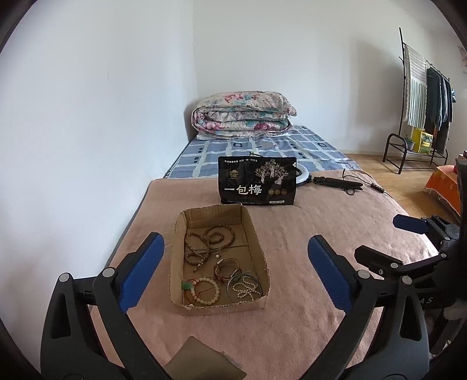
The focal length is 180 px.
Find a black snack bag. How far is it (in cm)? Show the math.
Pixel: (248, 180)
Opposite edges: (218, 180), (295, 180)
Apparent size = 295 − 218 = 77 px
Actual size ≈ 23.3 cm
Depth = focal length × actual size / apparent size = 180 × 23.3 / 77 = 54.5 cm
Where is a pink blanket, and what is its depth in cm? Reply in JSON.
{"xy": [295, 325], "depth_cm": 23.6}
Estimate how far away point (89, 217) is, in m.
0.325
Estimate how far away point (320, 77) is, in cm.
142.2
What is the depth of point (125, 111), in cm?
47.3
